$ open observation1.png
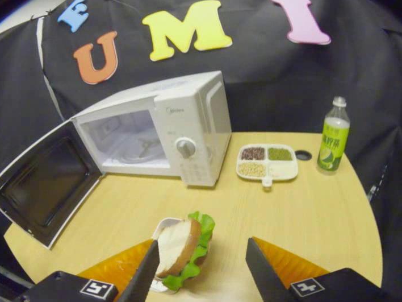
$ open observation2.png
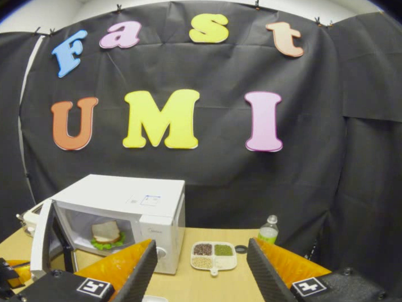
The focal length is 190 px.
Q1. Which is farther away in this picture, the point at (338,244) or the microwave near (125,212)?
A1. point at (338,244)

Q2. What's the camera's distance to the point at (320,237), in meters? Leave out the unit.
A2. 0.762

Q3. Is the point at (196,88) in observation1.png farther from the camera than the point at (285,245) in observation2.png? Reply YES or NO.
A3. NO

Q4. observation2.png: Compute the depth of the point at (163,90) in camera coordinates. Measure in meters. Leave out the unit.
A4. 0.800

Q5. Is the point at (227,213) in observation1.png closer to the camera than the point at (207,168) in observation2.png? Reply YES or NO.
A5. YES

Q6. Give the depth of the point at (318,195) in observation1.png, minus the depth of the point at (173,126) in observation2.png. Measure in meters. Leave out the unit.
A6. -0.478

